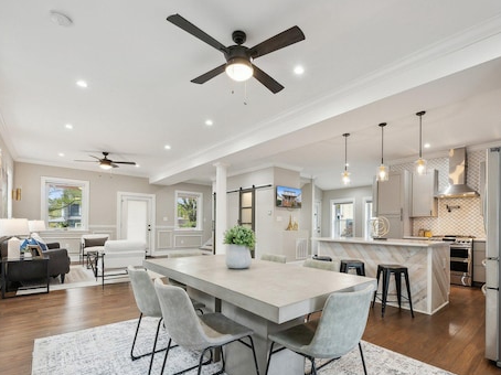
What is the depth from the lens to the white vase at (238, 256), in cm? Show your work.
Edges: (225, 256), (251, 256)
True span parallel to the image plane ≈ 22.5 cm
Apparent span = 251 − 225 = 26 px
Focal length ≈ 270 px
Depth = focal length × true span / apparent span = 270 × 22.5 / 26 = 233.7 cm
